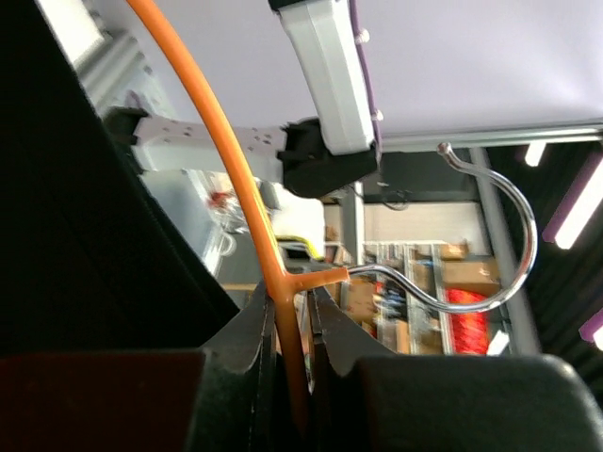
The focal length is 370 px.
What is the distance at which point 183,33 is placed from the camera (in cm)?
69.2

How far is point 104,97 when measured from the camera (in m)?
0.635

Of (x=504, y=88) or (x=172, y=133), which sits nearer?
(x=172, y=133)

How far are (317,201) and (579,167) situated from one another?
2404 millimetres

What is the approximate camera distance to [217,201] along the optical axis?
1.051 metres

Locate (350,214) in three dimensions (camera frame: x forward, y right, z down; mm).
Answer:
(1096, 140, -45)

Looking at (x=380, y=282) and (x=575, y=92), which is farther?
(x=380, y=282)

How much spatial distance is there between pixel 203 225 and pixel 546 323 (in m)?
3.626

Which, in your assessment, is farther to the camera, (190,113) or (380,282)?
(380,282)

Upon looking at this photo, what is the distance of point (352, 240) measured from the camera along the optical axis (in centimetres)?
110.4

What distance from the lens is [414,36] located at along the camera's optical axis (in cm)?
64.5

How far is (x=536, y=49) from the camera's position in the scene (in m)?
0.639

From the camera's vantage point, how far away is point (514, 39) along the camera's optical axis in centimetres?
62.8

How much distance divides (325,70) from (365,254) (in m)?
4.179

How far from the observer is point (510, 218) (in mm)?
4090

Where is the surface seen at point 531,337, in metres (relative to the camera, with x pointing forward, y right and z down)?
(3.435, 2.164, 1.023)

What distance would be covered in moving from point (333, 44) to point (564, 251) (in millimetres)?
3678
